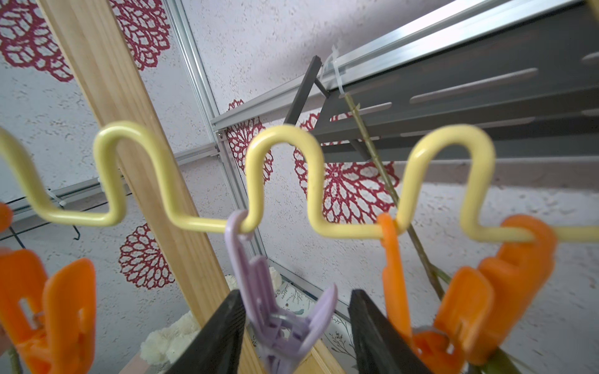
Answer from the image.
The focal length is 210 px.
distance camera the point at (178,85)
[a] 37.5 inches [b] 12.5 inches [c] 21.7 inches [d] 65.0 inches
[c]
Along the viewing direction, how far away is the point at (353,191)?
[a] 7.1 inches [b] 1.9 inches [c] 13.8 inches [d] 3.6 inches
[c]
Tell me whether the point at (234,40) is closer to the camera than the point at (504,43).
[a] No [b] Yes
[a]
